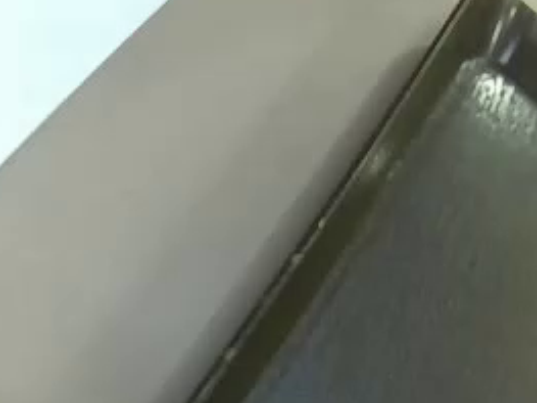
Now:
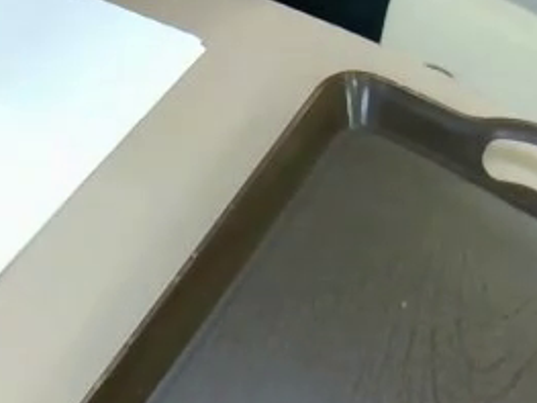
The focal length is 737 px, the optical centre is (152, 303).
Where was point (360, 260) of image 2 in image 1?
[496, 249]
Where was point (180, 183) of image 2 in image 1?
[260, 90]
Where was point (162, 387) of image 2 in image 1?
out of view
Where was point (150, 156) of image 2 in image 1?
[213, 40]
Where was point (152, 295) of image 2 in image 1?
[224, 264]
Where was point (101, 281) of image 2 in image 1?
[143, 231]
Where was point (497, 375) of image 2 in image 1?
out of view
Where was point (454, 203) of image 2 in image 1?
out of view
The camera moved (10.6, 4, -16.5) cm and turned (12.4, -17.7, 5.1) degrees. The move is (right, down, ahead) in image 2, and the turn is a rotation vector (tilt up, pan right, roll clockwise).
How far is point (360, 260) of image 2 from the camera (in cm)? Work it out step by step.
Same point in image 1: (496, 249)
Lens distortion: too large to triangulate
Depth ≈ 38.8 cm
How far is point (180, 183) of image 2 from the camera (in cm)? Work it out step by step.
Same point in image 1: (260, 90)
Lens distortion: too large to triangulate
Depth ≈ 43.2 cm
